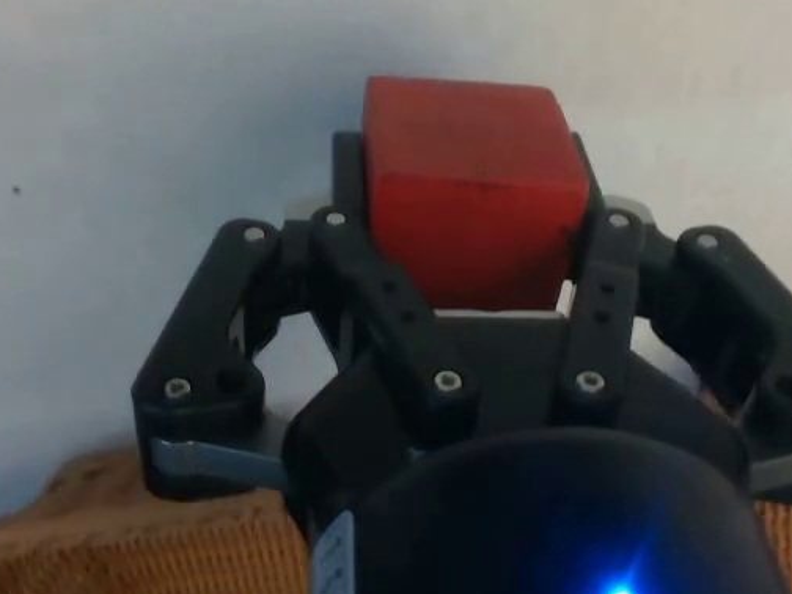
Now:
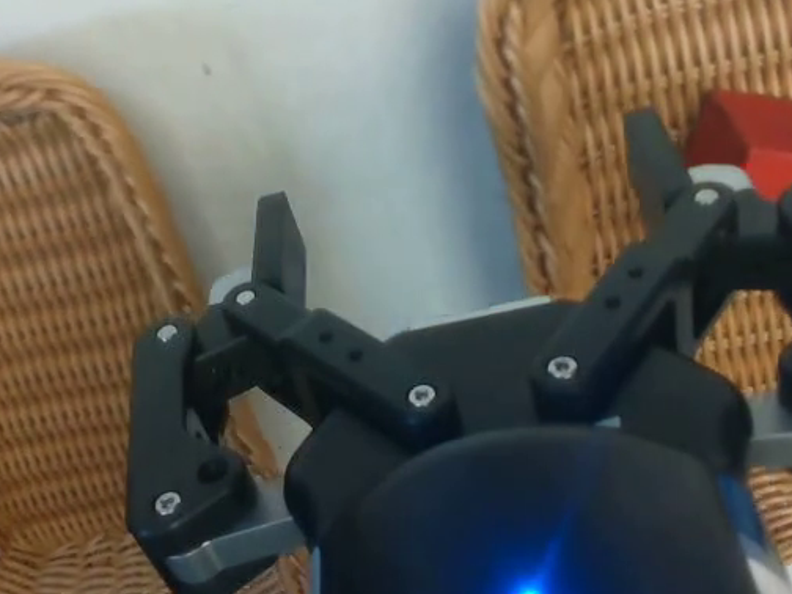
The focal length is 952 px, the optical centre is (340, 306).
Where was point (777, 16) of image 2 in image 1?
out of view
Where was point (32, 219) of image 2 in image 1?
hidden
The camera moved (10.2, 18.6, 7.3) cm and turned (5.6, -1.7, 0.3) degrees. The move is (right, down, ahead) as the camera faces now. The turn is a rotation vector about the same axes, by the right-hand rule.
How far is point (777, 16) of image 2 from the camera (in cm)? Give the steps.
Same point in image 1: out of view, so can't triangulate
Depth ≈ 33.4 cm
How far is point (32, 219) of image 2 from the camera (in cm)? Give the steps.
Same point in image 1: hidden, so can't triangulate
Depth ≈ 39.2 cm
